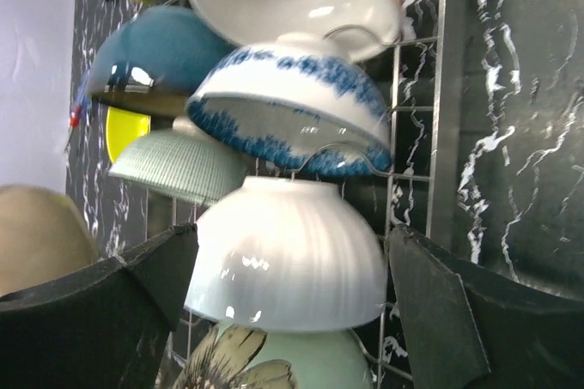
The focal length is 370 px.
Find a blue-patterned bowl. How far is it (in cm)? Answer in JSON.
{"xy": [285, 100], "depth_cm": 15.8}
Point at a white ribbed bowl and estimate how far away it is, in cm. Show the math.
Position in the image: (289, 275)
Edges: (283, 330), (295, 180)
Span in the image = sqrt((295 - 283)**2 + (330 - 180)**2) = 150 px
True span ~ 7.2 cm
Distance from the camera = focal length * true span / span in the image = 370 * 7.2 / 150 = 17.8 cm
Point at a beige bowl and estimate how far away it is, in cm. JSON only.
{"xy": [19, 225], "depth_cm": 24.8}
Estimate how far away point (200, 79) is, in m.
0.23
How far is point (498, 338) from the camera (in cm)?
6.4
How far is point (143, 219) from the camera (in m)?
0.52
